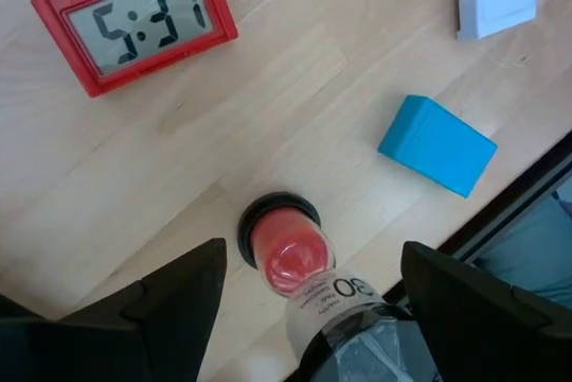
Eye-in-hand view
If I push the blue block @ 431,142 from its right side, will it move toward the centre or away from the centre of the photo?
toward the centre
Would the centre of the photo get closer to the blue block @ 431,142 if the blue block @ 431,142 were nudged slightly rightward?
no
